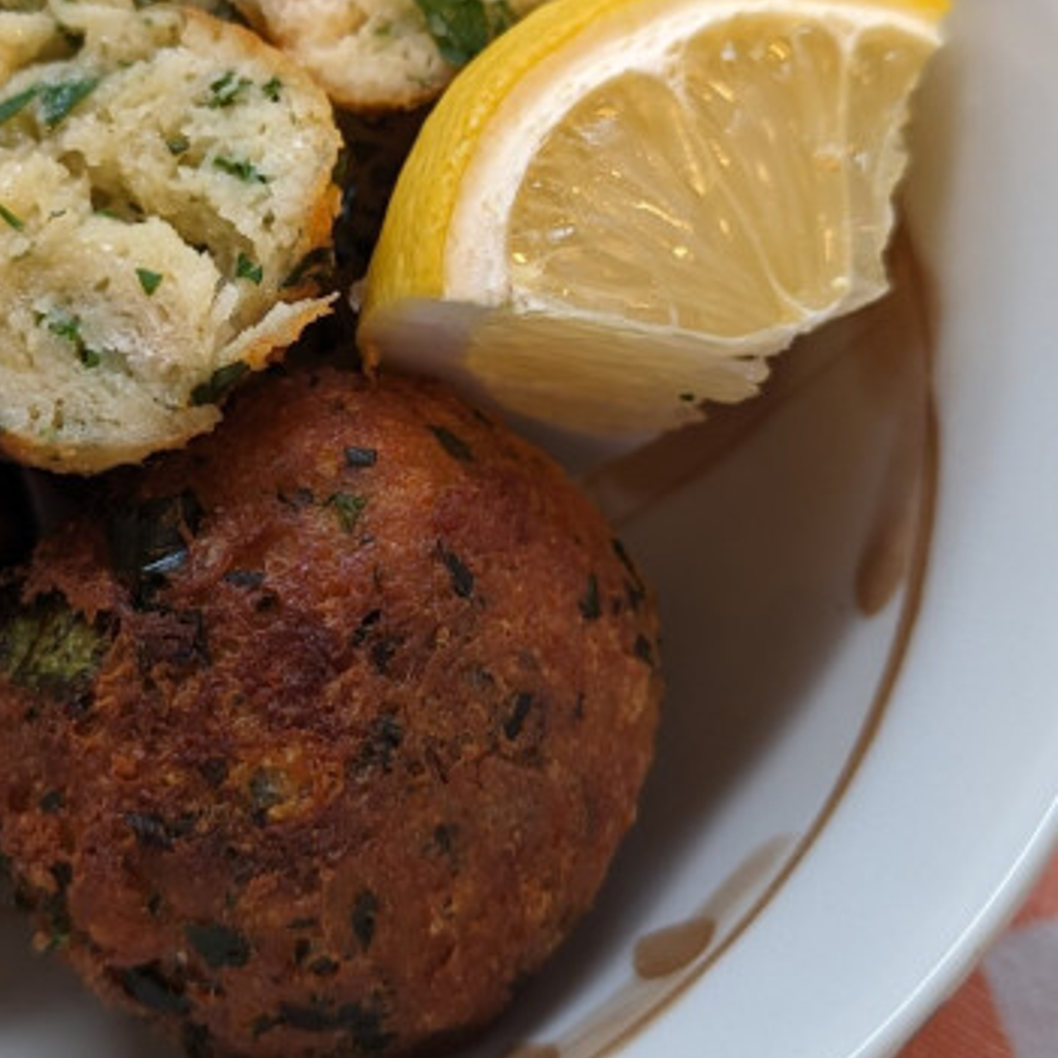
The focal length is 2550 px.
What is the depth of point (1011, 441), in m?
0.168
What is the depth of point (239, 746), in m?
0.161
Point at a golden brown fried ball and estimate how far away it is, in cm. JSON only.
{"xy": [321, 721], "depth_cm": 16.1}
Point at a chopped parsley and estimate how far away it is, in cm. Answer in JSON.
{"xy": [46, 646], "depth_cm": 16.7}
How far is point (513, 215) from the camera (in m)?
0.166
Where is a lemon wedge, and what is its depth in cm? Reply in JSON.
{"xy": [655, 188], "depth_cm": 17.1}
